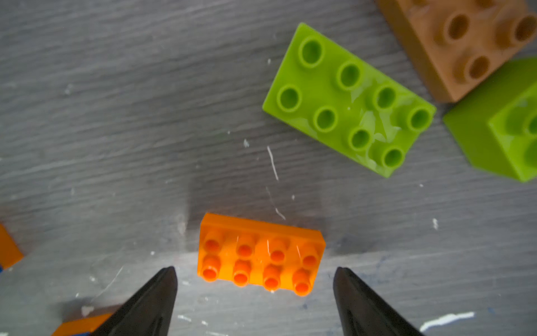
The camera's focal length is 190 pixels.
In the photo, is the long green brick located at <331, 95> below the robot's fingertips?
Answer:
no
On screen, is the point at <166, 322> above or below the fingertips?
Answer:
below
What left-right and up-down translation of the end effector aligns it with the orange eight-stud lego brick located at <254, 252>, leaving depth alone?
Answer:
0.4 cm left and 1.3 cm up
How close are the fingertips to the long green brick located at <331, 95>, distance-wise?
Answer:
8.4 cm
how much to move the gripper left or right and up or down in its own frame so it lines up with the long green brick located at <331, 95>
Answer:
2.6 cm right and 7.9 cm up
